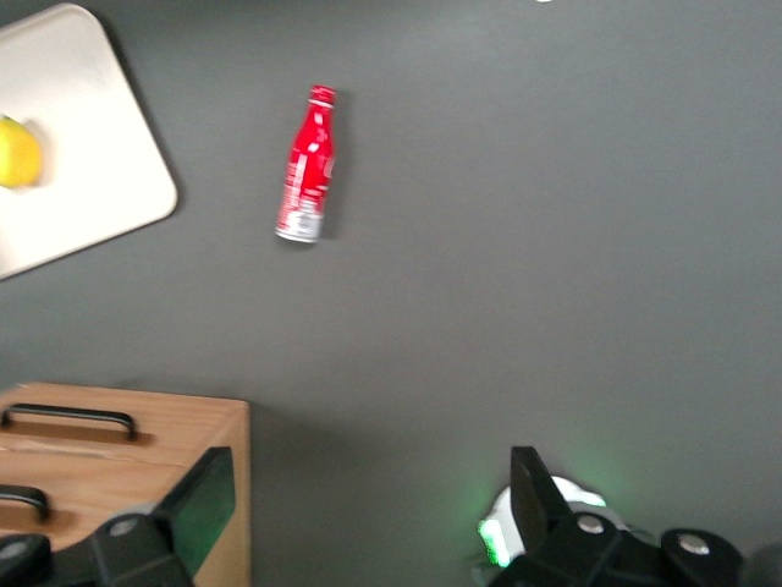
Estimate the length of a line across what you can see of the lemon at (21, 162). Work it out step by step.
Physical span ≈ 7.5 cm
Endpoints: (21, 124), (21, 185)
Span in the image = 185 - 124 = 61 px
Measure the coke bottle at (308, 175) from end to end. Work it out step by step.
Physical span ≈ 18.5 cm
Endpoints: (296, 240), (325, 87)
Span in the image = √((325 - 296)² + (240 - 87)²) = 156 px
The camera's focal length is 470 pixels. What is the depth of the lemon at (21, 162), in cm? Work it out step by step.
Distance from the camera = focal length × physical span / span in the image = 470 × 7.5 / 61 = 57.8 cm
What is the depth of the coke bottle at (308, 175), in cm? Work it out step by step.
Distance from the camera = focal length × physical span / span in the image = 470 × 18.5 / 156 = 55.7 cm
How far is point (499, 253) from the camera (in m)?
0.63
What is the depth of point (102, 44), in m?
0.58
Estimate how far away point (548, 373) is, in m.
0.67
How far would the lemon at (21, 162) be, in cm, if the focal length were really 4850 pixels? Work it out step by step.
Distance from the camera = focal length × physical span / span in the image = 4850 × 7.5 / 61 = 596.3 cm
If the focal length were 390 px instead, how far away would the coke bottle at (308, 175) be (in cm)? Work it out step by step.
Distance from the camera = focal length × physical span / span in the image = 390 × 18.5 / 156 = 46.2 cm
